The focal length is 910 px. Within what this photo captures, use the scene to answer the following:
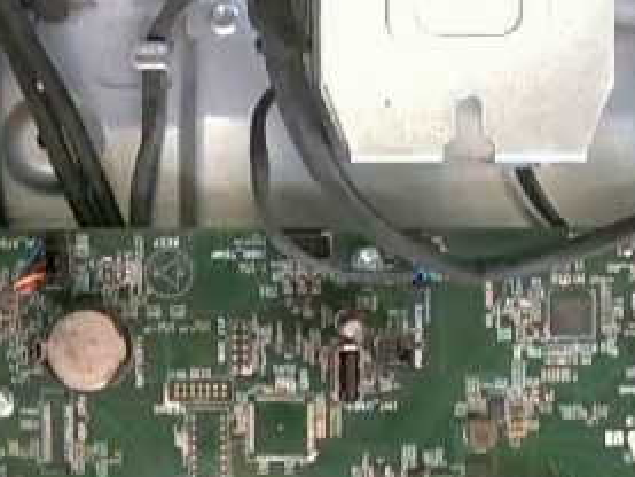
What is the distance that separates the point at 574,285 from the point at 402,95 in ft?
0.345

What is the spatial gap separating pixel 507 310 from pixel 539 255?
18 millimetres

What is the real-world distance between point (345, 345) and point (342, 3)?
0.095 metres

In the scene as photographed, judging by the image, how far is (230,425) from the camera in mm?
230

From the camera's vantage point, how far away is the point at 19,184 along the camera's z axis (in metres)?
0.244

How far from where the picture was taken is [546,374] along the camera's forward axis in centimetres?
23.4

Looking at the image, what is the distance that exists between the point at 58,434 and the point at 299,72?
0.122 meters

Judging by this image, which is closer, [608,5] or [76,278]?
[608,5]

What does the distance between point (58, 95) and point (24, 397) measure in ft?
0.259

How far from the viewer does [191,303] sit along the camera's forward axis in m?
0.230

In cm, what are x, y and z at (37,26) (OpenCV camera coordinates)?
(-7.6, -5.8, 24.5)

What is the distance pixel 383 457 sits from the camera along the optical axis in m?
0.232

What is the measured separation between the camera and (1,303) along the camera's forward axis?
0.225m

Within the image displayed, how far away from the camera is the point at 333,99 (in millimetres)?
150

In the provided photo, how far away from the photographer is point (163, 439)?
0.229 m

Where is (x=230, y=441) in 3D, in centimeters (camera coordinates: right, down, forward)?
(-2.2, 5.2, 23.0)

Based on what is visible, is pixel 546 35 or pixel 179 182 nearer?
pixel 546 35

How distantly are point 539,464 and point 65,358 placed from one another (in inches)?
4.84

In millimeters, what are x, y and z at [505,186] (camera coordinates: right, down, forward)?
(50, -14, 247)

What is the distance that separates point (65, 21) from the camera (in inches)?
9.68
